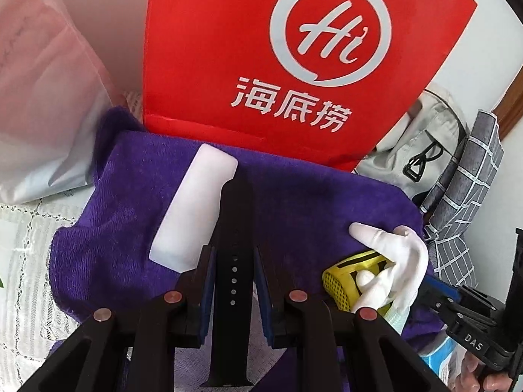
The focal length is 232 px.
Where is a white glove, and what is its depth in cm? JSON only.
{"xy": [396, 264], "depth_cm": 15.1}
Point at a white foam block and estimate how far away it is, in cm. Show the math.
Position in the image: (196, 211)
Edges: (172, 199), (217, 220)
Apparent span = sqrt((217 - 172)**2 + (220 - 199)**2) = 50 px
Physical span ~ 3.0 cm
Depth = focal length * physical span / apparent span = 232 * 3.0 / 50 = 13.9 cm
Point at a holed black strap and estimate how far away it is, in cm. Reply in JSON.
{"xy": [232, 271], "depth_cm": 11.5}
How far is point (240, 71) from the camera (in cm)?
13.6
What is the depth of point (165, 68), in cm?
13.2
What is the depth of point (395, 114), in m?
0.165
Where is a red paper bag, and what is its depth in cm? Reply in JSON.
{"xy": [275, 45], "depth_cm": 11.9}
